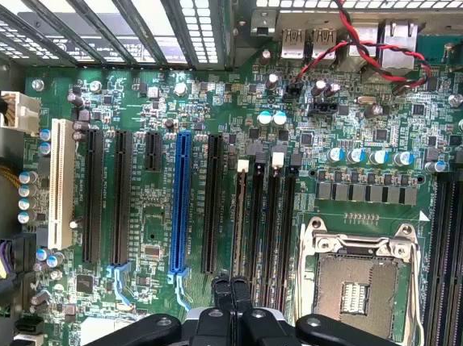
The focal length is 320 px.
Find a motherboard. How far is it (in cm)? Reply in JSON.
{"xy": [170, 181], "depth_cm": 21.4}
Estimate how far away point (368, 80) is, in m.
0.19
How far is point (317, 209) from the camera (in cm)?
20.5
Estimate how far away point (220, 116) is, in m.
0.21
